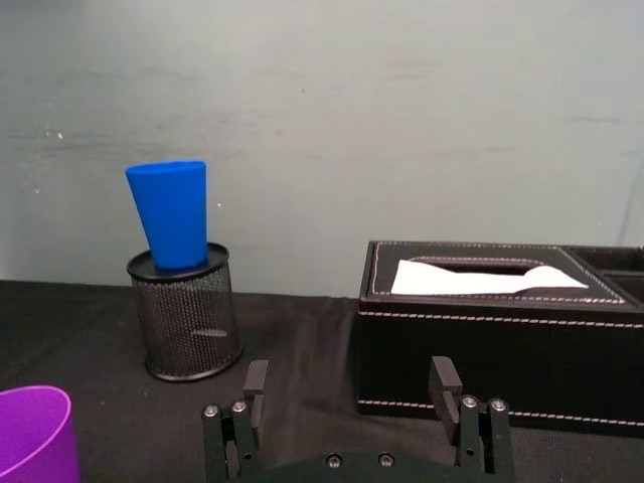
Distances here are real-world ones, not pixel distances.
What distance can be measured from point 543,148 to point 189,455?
2.251 feet

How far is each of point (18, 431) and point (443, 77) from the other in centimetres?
68.5

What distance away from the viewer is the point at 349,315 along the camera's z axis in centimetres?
42.9

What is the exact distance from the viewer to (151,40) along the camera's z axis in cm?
70.4

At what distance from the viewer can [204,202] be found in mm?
326

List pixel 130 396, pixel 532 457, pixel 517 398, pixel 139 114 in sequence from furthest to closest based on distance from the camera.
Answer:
1. pixel 139 114
2. pixel 130 396
3. pixel 517 398
4. pixel 532 457

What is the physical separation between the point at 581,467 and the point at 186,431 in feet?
0.856

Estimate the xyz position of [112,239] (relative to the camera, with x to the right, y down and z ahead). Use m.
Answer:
(-0.451, -0.005, 0.851)

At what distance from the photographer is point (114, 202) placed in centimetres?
81.9

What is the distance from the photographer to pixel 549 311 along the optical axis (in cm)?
25.3

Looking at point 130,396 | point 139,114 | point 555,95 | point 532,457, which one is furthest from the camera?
point 139,114

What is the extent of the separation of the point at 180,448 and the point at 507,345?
23.1 cm

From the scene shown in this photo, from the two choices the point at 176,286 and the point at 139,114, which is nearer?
the point at 176,286

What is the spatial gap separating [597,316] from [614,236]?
1.866ft

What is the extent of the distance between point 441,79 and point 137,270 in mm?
568

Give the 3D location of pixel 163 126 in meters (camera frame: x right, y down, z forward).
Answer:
(-0.300, -0.221, 0.752)

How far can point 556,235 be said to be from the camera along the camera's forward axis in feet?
2.333

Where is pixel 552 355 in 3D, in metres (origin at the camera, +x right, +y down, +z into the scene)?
(0.154, 0.075, 0.261)

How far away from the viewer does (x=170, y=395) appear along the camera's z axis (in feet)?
1.037

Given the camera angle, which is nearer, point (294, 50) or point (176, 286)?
point (176, 286)

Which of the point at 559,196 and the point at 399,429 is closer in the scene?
the point at 399,429

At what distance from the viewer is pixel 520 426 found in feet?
0.913

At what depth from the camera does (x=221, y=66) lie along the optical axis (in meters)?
0.701
